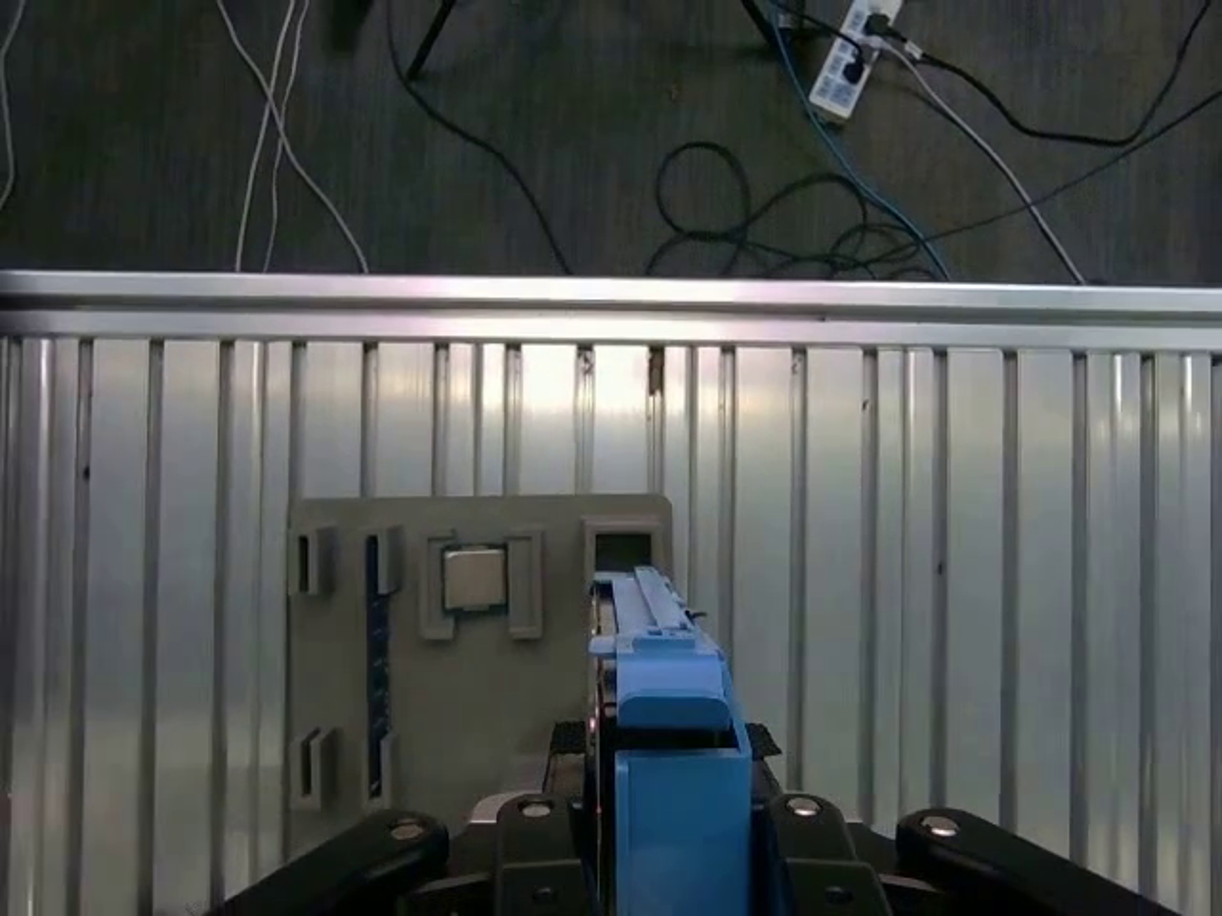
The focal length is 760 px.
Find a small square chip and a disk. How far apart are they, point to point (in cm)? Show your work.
Small square chip: pixel (472, 579), depth ≈ 40.1 cm
Disk: pixel (669, 733), depth ≈ 12.4 cm
Difference across the image ≈ 8.3 cm
Depth difference = 40.1 - 12.4 = 27.7 cm
Distance = sqrt(difference across the image^2 + depth difference^2) = sqrt(8.3^2 + 27.7^2) = 28.9 cm
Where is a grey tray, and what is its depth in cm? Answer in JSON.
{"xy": [346, 766], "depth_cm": 40.5}
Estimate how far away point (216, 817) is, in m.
0.417
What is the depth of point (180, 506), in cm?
41.9
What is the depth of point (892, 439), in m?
0.424
